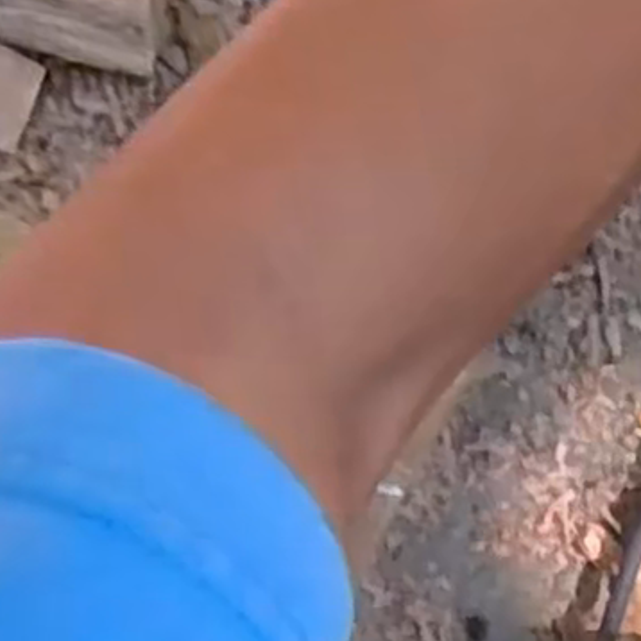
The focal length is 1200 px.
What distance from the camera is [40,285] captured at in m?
0.16

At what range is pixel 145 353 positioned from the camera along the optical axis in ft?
0.51

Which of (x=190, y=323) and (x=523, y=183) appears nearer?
(x=190, y=323)

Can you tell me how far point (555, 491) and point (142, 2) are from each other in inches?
8.39

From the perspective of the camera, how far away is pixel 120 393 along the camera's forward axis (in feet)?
0.49

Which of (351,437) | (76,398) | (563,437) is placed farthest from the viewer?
(563,437)

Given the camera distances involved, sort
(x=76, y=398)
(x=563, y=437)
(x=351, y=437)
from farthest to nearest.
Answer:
1. (x=563, y=437)
2. (x=351, y=437)
3. (x=76, y=398)

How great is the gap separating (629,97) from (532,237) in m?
0.03

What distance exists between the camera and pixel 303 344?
16.7cm

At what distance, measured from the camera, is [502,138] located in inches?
7.23

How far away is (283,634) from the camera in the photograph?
0.15 metres

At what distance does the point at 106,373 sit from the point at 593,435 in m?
0.29

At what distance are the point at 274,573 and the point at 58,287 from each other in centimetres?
4.7

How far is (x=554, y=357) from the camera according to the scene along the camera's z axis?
0.41m

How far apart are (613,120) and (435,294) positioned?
0.157 feet

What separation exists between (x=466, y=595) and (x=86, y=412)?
299 millimetres

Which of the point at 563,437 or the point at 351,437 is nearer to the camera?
the point at 351,437

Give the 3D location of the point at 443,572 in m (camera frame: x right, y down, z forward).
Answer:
(0.043, 0.089, 0.419)

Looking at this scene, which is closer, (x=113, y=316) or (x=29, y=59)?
(x=113, y=316)

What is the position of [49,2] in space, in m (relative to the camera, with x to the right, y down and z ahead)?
(-0.083, -0.099, 0.392)

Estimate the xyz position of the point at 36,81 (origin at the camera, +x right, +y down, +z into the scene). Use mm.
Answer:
(-94, -80, 425)

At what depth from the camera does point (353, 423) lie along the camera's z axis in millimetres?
182

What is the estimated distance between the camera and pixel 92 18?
39.2cm
